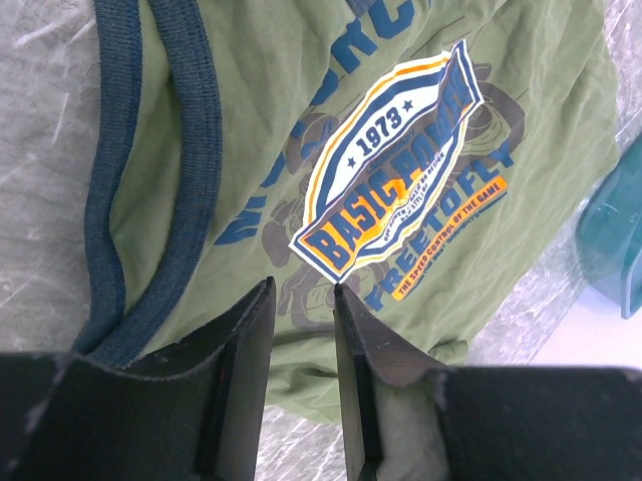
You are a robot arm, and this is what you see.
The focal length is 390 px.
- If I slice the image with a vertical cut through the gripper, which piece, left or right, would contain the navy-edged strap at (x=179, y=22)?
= left
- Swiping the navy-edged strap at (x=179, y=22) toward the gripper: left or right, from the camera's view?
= right
